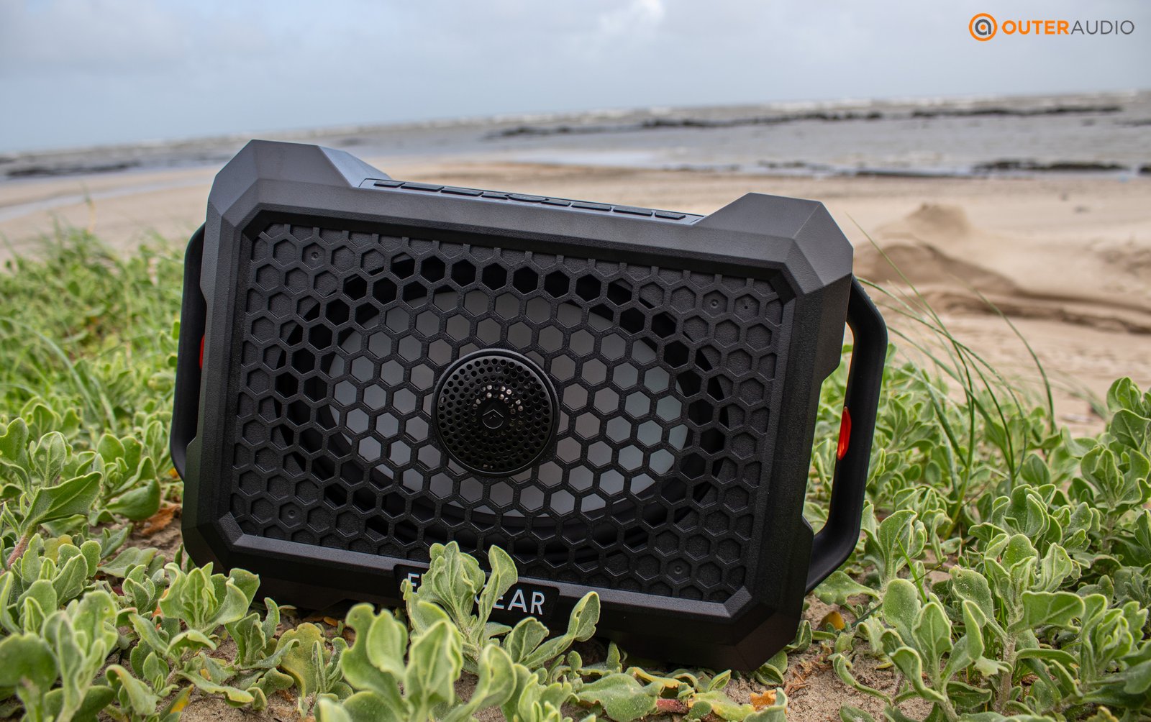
Q1. How much length does the rugged speaker housing at (517, 395) have? Answer in cm. Roughly is fine. Leave out the unit.
A1. 35

Q2. Distance of the speaker carry handle at (853, 438) from the lens? Answer in cm. Roughly is fine. Leave out the unit.
A2. 50

Q3. How big is the speaker carry handle at (853, 438) along its longest side? Answer in cm. Roughly is fine. Leave out the unit.
A3. 16

Q4. How far does the camera sit from the rugged speaker housing at (517, 395)? Answer in cm. Roughly is fine. Leave out the unit.
A4. 46

